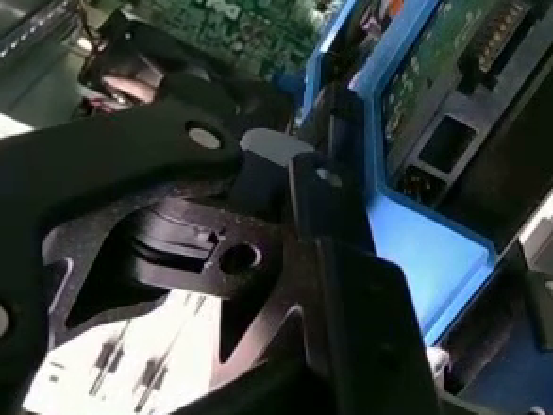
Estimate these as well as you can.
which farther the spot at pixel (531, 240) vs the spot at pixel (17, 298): the spot at pixel (531, 240)
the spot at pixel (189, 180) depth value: 4.0 inches
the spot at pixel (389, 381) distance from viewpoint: 3.1 inches
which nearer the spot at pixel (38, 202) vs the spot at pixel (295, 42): the spot at pixel (38, 202)
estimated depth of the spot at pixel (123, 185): 3.7 inches
